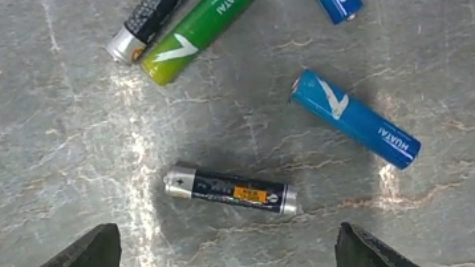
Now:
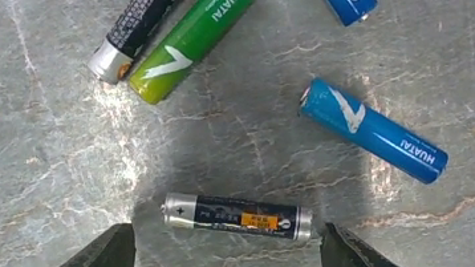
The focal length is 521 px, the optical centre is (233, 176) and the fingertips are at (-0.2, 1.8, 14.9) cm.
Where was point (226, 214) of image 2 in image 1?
[220, 187]
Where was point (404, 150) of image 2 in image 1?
[381, 137]
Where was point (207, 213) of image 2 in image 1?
[204, 185]
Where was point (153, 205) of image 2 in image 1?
[156, 176]
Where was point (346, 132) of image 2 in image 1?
[331, 118]
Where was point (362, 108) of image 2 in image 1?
[346, 97]
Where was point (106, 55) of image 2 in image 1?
[123, 40]
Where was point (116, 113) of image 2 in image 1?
[128, 92]
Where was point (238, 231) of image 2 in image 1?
[231, 204]
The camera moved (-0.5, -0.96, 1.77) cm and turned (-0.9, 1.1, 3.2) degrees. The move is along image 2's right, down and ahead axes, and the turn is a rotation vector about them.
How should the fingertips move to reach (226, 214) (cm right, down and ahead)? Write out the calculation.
Match in image 1: (220, 187)
Lens distortion: small
Corrected for the turn = (220, 187) rotated by (0.9, -1.1, -3.2) degrees = (210, 180)
Parallax in y = 180 - 214 = -34 px
Pixels from centre = 180 - 176 = 4 px
Depth = (focal length × move down - pixels from centre × move ahead) / parallax = (521 × (-0.96) - 4 × 1.77) / (-34) = (-500.16 - 7.08) / (-34) = -507.24 / (-34) = 14.9 cm
Right of the camera = (x - centre x) × depth / focal length = (226 - 233) × 14.9 / 521 = -0.2 cm
Down from the camera = (y - centre y) × depth / focal length = (214 - 176) × 14.9 / 521 = 1.1 cm
From the fingertips = (right, down, depth) - fingertips = (-0.2, 1.1, 14.9) - (-0.2, 1.8, 14.9) = (0.0, -0.7, 0.0) cm
Between the fingers? maybe
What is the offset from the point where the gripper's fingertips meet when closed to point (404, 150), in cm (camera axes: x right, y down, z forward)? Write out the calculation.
Match in image 1: (381, 137)
Lens distortion: small
Corrected for the turn = (381, 137) rotated by (0.9, -1.1, -3.2) degrees = (368, 121)
Parallax in x = 368 - 404 = -36 px
Pixels from centre = 368 - 233 = 135 px
Depth = (focal length × move right - pixels from centre × move ahead) / parallax = (521 × (-0.5) - 135 × 1.77) / (-36) = (-260.5 - 238.95) / (-36) = -499.45 / (-36) = 13.9 cm
Right of the camera = (x - centre x) × depth / focal length = (404 - 233) × 13.9 / 521 = 4.6 cm
Down from the camera = (y - centre y) × depth / focal length = (150 - 176) × 13.9 / 521 = -0.7 cm
From the fingertips = (right, down, depth) - fingertips = (4.6, -0.7, 13.9) - (-0.2, 1.8, 14.9) = (4.8, -2.5, -1.0) cm
Between the fingers? no
